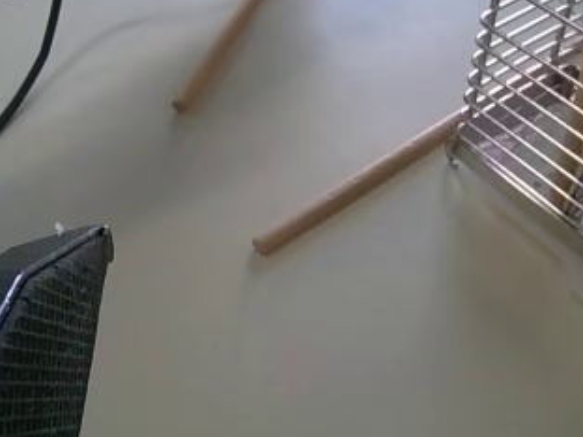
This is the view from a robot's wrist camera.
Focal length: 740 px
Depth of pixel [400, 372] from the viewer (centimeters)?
approx. 29.0 centimeters

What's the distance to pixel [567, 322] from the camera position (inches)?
approx. 12.0 inches

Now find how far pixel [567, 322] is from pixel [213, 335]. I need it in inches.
approx. 5.7 inches

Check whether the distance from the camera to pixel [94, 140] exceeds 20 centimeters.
yes

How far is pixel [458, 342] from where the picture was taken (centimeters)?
approx. 29.9 centimeters

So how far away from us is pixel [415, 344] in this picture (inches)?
approx. 11.8 inches

